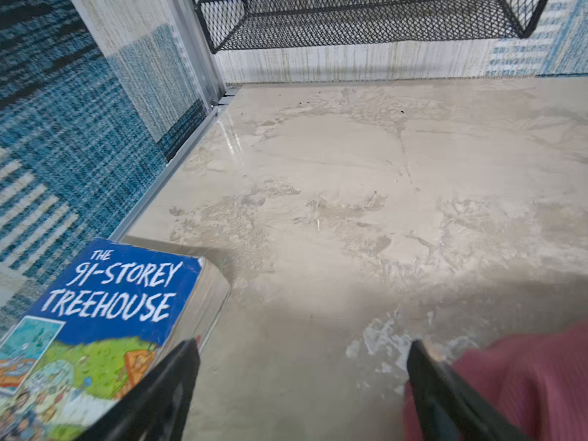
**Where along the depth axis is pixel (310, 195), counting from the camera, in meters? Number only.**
0.245

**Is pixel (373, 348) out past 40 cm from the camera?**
no

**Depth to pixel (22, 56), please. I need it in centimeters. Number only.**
22.2

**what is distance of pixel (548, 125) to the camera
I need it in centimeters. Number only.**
25.4

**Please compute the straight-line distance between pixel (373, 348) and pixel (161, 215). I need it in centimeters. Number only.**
22.6

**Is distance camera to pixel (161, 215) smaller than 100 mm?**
no

